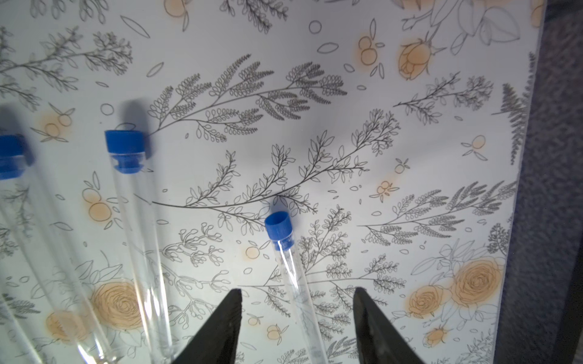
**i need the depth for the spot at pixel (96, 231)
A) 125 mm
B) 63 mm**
A) 125 mm

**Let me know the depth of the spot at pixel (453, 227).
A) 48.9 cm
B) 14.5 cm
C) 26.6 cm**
B) 14.5 cm

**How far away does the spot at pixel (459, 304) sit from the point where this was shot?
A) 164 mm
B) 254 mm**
A) 164 mm

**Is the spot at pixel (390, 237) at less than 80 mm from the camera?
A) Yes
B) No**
B) No

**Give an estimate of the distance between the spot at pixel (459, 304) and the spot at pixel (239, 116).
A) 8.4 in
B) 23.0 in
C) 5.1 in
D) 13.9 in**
A) 8.4 in

